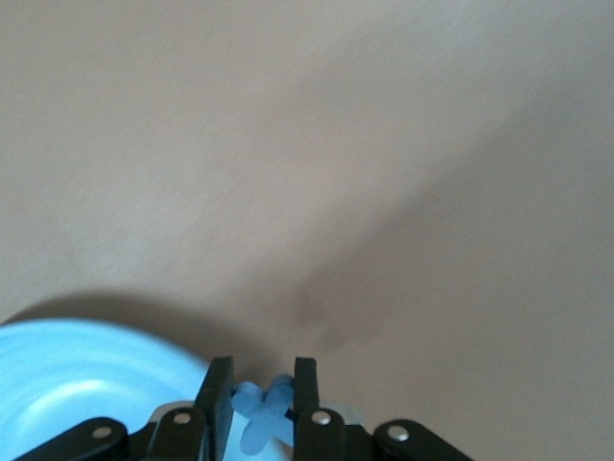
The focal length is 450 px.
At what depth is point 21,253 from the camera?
203mm

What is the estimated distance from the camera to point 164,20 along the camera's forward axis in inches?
7.43

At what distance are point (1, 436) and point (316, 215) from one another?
0.612ft

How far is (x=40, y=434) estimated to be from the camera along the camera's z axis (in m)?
0.212

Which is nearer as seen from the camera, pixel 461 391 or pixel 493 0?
pixel 493 0

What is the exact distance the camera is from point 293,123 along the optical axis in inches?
7.69

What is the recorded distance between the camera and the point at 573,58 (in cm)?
19.2

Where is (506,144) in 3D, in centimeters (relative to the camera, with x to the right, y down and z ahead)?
(8.6, -3.7, 19.7)

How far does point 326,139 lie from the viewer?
0.644 ft

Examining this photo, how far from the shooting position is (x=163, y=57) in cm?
19.1

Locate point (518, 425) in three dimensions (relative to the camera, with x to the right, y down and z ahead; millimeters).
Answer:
(100, 93, 216)

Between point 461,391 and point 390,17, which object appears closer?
point 390,17

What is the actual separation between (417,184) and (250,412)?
11.7 cm

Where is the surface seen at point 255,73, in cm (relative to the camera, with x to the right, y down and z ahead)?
(-2.2, -6.7, 19.2)

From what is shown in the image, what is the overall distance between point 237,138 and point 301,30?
53 mm

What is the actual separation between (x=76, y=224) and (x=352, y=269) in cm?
12.8

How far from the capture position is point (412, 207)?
7.90 inches

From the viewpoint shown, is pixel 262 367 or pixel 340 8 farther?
pixel 262 367

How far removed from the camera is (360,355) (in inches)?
8.30

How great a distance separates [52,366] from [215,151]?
12.5 cm

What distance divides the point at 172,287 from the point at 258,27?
0.121 meters
